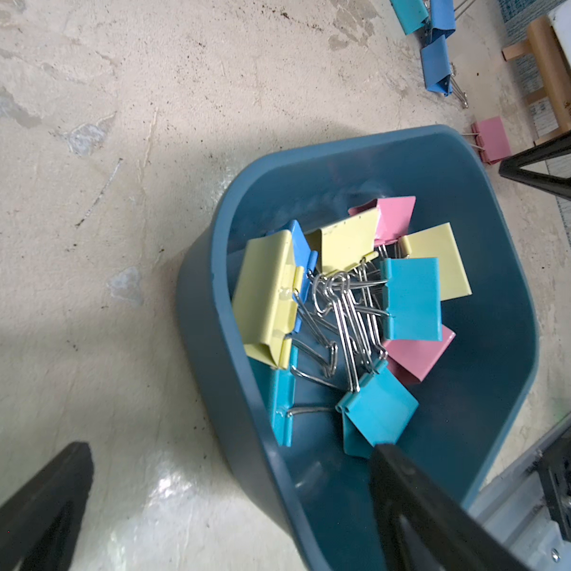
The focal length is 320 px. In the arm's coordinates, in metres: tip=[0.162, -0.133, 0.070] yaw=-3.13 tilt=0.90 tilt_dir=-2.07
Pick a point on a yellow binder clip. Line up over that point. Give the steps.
Yellow binder clip: at (270, 278)
Spot straight below the gripper: (174, 432)
Error right in the image ≈ 0.027 m
Error up in the image ≈ 0.061 m
Image right, in the arm's axes = (cos(yaw), sin(yaw)) = (cos(-3.13), sin(-3.13)) = (-1.000, -0.012)
Image up, in the arm's axes = (-sin(yaw), cos(yaw)) = (0.012, -1.000)
Move = error right × image right + error up × image up = 0.027 × (-1.000, -0.012) + 0.061 × (0.012, -1.000) = (-0.026, -0.061) m
Goal = tip + move = (0.162, -0.133) + (-0.026, -0.061) = (0.136, -0.194) m
Length of the move = √((-0.026)² + (-0.061)²) = 0.066 m
Lined up before moving (within 0.02 m)? 0.066 ≥ 0.02, so no
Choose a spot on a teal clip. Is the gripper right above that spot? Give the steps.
Teal clip: at (378, 411)
Spot straight below the gripper: (174, 432)
Error right in the image ≈ 0.116 m
Error up in the image ≈ 0.004 m
Image right, in the arm's axes = (cos(yaw), sin(yaw)) = (cos(-3.13), sin(-3.13)) = (-1.000, -0.012)
Image up, in the arm's axes = (-sin(yaw), cos(yaw)) = (0.012, -1.000)
Move = error right × image right + error up × image up = 0.116 × (-1.000, -0.012) + 0.004 × (0.012, -1.000) = (-0.116, -0.005) m
Goal = tip + move = (0.162, -0.133) + (-0.116, -0.005) = (0.046, -0.138) m
Length of the move = √((-0.116)² + (-0.005)²) = 0.116 m
Lined up (within 0.02 m)? 0.116 ≥ 0.02, so no
